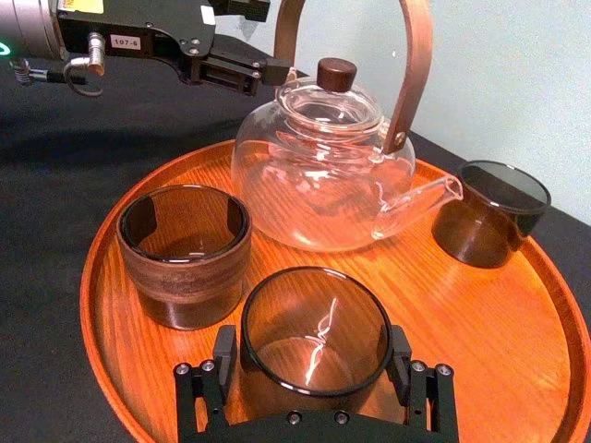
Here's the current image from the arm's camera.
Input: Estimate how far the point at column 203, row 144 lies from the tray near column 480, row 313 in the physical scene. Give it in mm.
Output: ~308 mm
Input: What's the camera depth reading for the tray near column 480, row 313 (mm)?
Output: ~250 mm
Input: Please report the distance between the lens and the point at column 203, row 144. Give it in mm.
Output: ~393 mm
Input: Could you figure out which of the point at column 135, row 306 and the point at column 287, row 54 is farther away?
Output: the point at column 287, row 54
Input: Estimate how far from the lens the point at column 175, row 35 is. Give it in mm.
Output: ~245 mm
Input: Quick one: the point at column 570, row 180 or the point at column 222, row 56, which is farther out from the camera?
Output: the point at column 570, row 180
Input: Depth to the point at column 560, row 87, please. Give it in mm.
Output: ~350 mm
